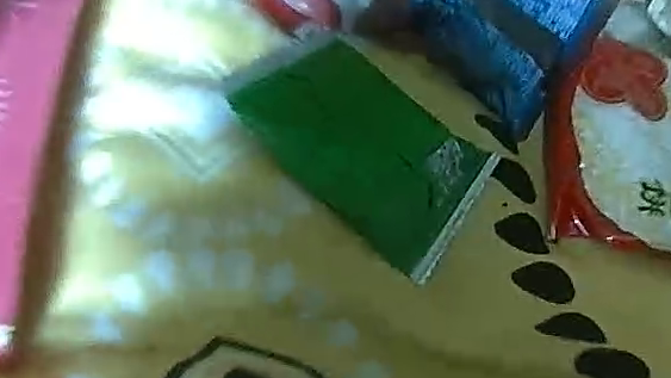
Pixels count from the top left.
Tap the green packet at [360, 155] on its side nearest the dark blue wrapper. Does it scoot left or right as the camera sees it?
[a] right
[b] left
[b]
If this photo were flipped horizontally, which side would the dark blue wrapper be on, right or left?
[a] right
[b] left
[b]
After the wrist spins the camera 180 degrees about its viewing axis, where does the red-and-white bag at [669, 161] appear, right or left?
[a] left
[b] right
[a]
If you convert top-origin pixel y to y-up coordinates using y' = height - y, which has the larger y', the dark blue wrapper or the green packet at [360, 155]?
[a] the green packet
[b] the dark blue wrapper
[b]
